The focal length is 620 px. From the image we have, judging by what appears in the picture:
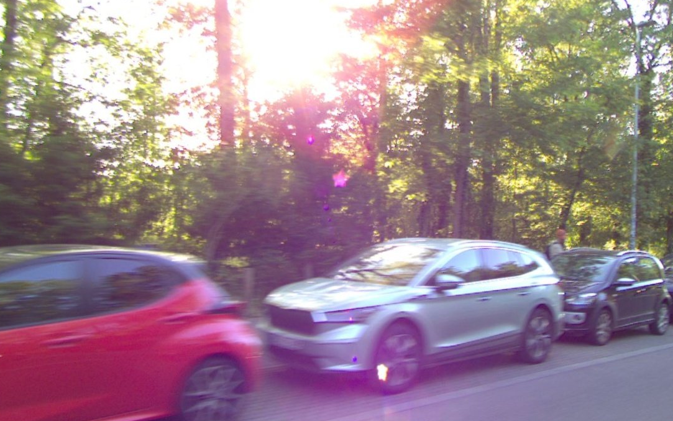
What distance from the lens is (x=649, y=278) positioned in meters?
11.0

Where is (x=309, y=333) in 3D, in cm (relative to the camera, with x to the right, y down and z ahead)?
(-28, 123, 640)

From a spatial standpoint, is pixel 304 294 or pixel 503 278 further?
pixel 503 278

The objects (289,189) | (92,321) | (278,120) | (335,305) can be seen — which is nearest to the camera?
(92,321)

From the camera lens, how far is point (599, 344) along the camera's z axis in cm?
970

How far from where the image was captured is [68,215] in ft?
30.0

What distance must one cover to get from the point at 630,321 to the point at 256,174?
24.1 ft

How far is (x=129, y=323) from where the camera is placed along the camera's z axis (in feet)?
15.2

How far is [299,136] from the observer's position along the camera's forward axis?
42.5 feet

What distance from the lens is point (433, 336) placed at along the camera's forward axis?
6760 millimetres

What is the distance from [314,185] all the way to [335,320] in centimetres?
665

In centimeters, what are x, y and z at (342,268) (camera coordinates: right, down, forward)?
(7, 73, 805)

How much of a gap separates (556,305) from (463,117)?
358 inches

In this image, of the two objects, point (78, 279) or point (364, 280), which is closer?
point (78, 279)

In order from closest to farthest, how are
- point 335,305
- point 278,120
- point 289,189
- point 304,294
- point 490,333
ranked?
point 335,305, point 304,294, point 490,333, point 289,189, point 278,120

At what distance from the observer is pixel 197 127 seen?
90.5 ft

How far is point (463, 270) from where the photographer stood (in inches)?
314

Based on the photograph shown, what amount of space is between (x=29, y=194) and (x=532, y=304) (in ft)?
25.4

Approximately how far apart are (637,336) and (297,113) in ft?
24.8

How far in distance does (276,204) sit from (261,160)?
95 cm

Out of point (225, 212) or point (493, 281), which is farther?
point (225, 212)

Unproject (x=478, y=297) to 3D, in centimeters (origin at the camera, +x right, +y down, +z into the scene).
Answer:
(170, 100, 734)

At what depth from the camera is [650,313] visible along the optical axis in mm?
10906
